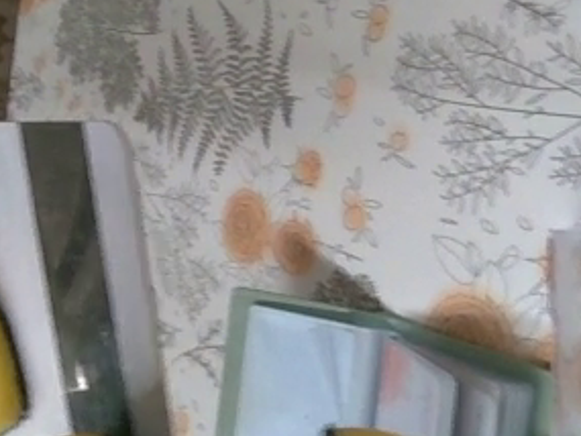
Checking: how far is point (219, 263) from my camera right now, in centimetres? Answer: 44.6
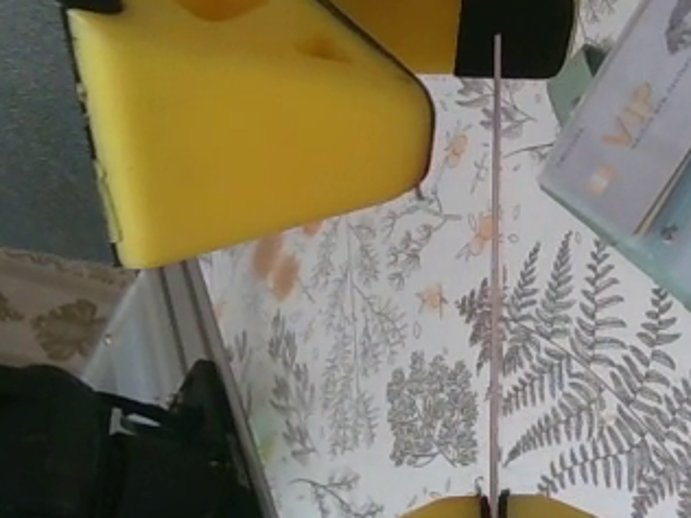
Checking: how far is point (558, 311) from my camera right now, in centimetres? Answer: 33.0
